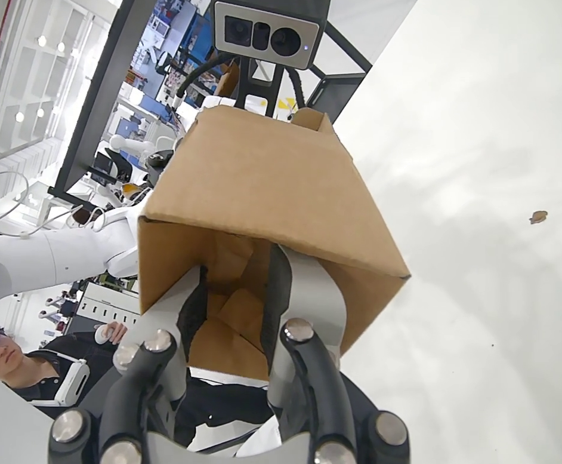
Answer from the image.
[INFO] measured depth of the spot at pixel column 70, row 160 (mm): 714
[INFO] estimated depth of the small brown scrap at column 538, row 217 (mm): 263
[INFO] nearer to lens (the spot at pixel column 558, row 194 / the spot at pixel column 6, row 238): spot at pixel column 558, row 194
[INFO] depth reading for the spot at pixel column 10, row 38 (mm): 3528
